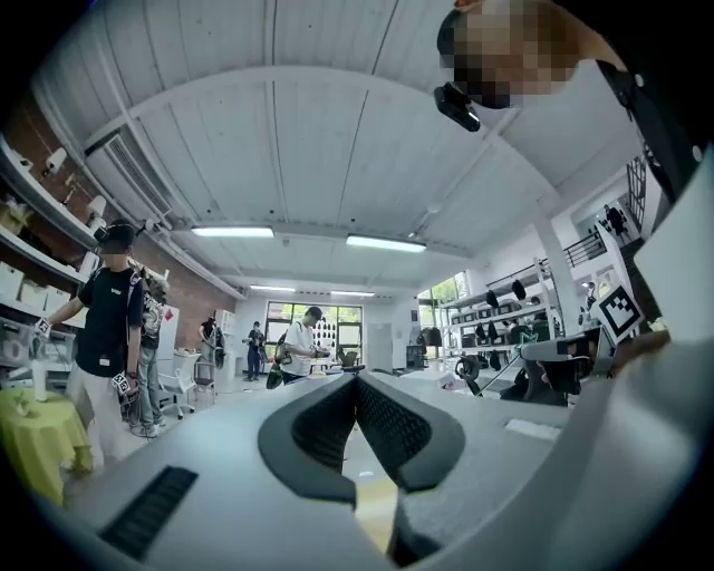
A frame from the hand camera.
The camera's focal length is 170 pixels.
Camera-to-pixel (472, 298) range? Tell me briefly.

Pixel (472, 298) sits about 2.62 m away.

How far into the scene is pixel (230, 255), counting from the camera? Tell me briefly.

Maybe 3.24 m.

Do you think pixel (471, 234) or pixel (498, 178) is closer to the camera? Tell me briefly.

The nearer one is pixel (498, 178).

